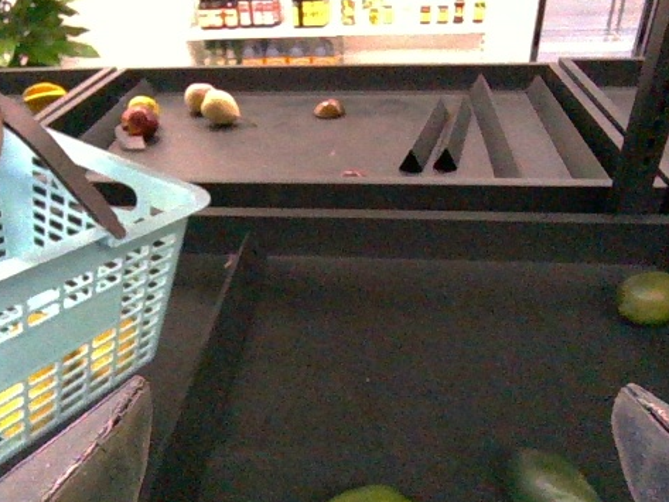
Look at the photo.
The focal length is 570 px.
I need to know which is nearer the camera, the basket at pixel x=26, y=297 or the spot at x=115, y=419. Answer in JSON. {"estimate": "spot at x=115, y=419"}
